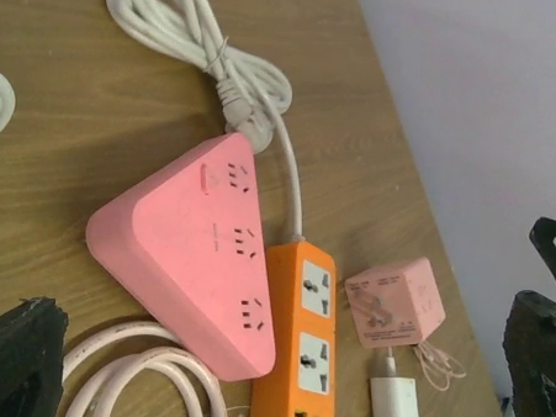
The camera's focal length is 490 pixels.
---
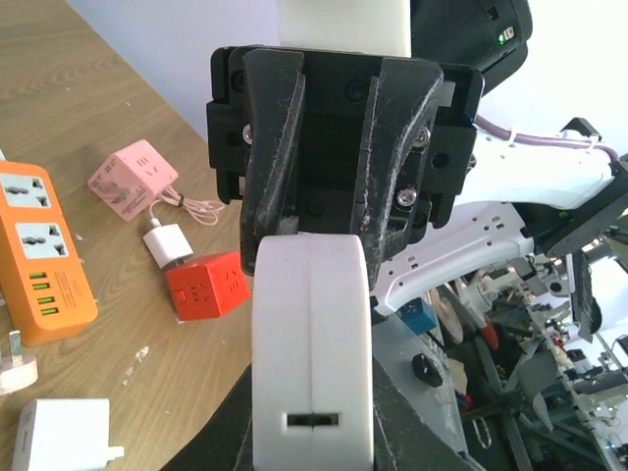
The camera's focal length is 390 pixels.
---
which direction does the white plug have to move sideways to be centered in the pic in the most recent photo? Right.
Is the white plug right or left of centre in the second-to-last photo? Right.
